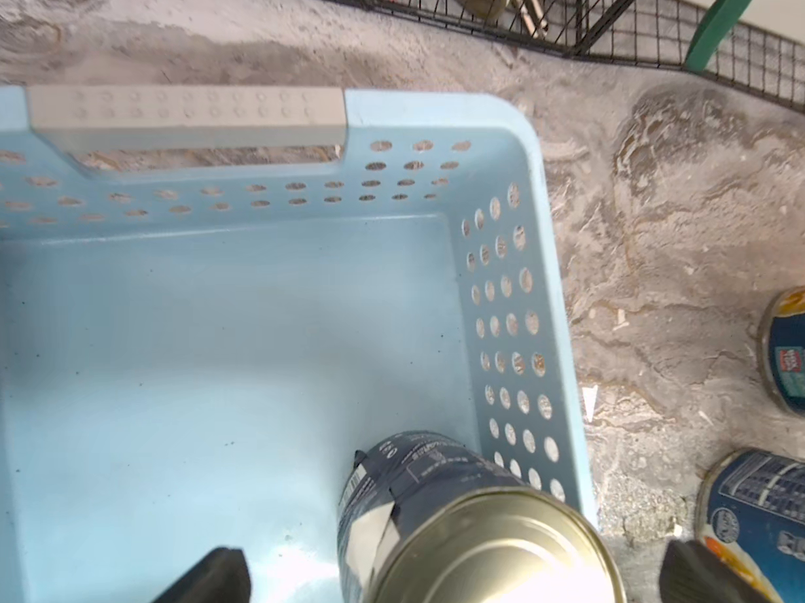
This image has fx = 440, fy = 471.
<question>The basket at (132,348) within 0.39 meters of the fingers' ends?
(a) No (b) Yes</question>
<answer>(b) Yes</answer>
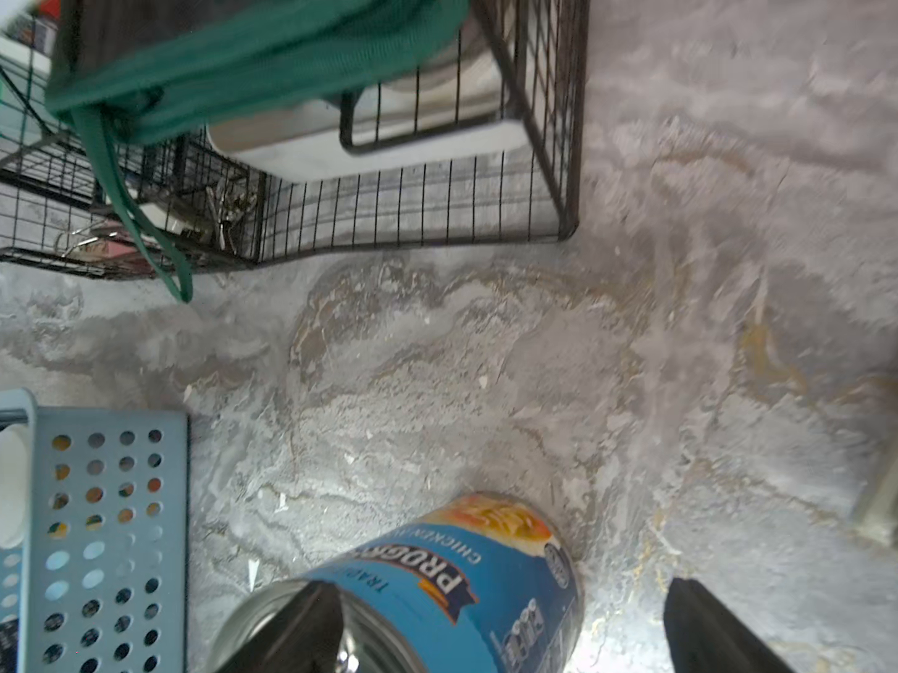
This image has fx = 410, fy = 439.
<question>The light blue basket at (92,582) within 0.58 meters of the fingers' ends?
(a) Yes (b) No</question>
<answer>(a) Yes</answer>
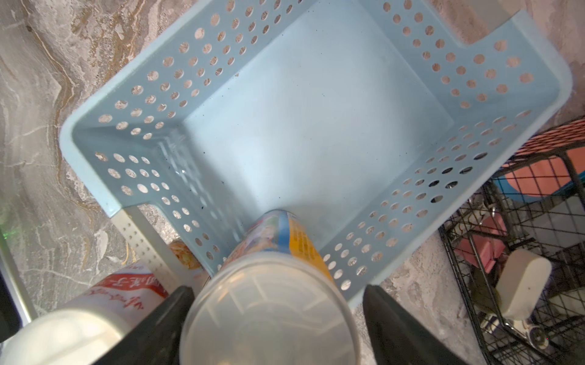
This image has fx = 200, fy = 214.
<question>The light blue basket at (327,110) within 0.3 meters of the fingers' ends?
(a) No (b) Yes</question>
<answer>(b) Yes</answer>
